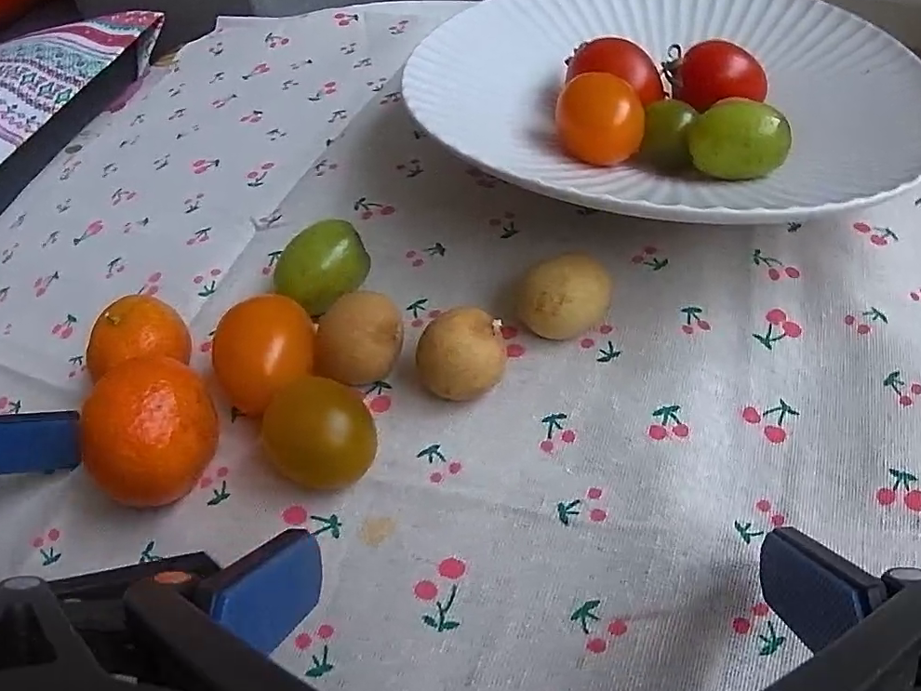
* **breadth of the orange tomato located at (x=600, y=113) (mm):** 30
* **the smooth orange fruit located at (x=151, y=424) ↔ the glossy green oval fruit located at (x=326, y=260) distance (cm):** 7.9
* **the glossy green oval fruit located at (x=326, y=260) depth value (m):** 0.211
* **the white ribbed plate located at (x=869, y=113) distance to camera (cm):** 23.6
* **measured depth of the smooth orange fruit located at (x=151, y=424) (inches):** 6.2
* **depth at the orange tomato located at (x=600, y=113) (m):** 0.219
